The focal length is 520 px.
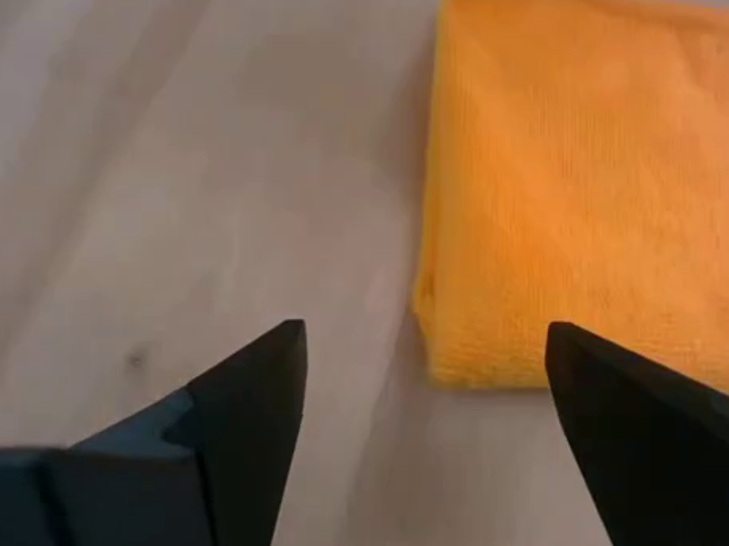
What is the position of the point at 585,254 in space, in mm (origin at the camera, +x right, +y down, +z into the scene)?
(67, -6, 157)

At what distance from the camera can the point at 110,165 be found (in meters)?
0.149

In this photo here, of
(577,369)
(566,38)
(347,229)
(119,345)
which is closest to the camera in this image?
(577,369)

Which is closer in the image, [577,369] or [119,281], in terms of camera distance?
[577,369]

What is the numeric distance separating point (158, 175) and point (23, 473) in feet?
0.419

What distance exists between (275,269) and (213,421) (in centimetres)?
8.4

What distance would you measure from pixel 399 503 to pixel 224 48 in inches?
5.88

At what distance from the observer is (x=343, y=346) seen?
0.147 metres

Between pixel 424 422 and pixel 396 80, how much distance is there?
0.375 ft

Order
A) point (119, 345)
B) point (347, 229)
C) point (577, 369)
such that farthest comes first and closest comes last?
point (347, 229), point (119, 345), point (577, 369)

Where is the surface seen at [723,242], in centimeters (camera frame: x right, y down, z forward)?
(11.8, -1.0, 16.8)

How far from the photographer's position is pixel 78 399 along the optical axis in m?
0.129

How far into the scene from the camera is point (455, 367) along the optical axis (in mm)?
141

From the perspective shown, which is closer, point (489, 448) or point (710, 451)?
point (710, 451)

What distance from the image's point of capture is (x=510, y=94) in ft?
0.565

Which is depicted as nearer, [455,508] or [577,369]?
[577,369]

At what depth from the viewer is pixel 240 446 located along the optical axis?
0.254 feet

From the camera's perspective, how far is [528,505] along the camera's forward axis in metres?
0.144

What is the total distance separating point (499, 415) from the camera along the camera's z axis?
0.150 m

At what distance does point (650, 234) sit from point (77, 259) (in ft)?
0.561

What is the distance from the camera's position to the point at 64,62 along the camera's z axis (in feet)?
0.513

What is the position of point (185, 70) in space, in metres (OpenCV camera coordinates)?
(-0.057, -0.064, 0.164)

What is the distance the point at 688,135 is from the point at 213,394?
0.184m
